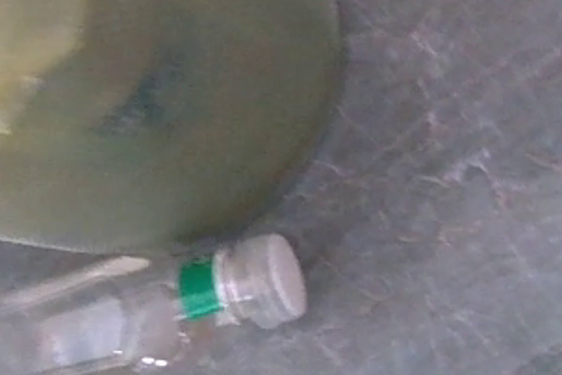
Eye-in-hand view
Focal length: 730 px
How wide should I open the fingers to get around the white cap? 4cm.
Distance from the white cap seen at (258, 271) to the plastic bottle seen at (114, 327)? 7cm.
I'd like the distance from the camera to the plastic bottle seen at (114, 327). 33cm.
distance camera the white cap 31cm.
